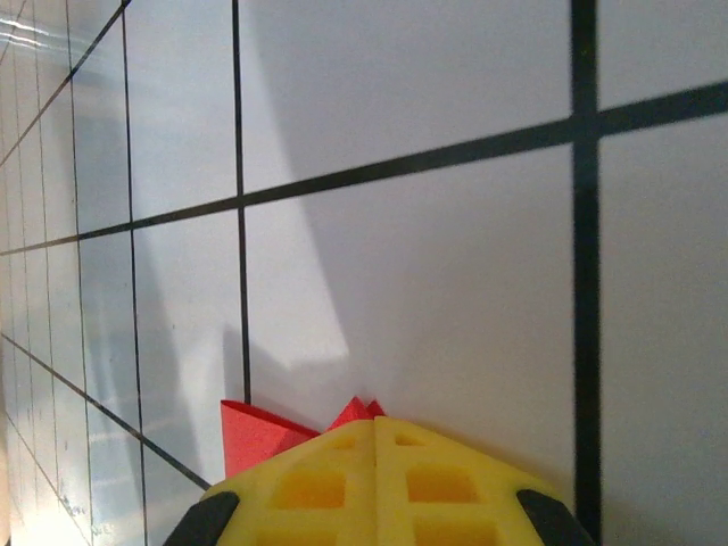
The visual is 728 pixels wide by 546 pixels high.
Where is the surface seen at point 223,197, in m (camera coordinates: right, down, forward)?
(-0.045, -0.026, 0.144)

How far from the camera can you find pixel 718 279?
0.184 feet

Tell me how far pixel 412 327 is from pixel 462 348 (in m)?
0.01

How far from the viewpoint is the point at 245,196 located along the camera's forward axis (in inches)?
5.33

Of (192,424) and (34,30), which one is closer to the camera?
(192,424)

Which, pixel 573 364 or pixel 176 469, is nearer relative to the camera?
pixel 573 364

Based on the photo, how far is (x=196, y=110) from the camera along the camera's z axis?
0.512 feet

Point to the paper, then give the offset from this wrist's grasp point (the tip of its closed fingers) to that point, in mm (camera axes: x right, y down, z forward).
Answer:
[256,438], offset (-33, 12, 35)

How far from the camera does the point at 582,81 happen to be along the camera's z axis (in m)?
0.07

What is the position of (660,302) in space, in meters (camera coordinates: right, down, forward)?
(0.040, 0.003, 0.061)

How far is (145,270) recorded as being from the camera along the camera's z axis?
0.20 m

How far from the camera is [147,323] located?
19.8 cm

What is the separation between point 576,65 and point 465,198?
0.03 meters

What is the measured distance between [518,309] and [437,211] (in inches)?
0.95

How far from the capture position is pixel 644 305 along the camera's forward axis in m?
0.06

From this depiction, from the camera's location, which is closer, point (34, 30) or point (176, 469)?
point (176, 469)

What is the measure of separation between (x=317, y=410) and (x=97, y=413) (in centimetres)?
21.4

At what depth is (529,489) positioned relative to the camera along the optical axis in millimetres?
63
